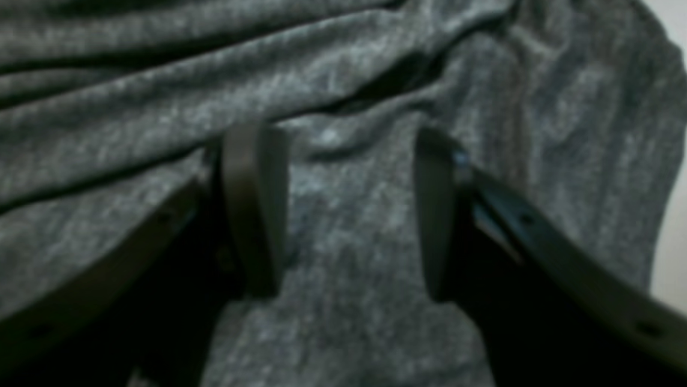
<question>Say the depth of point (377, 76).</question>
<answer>approximately 15.7 cm</answer>
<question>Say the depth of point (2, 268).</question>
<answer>approximately 13.2 cm</answer>
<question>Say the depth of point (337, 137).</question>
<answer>approximately 15.4 cm</answer>
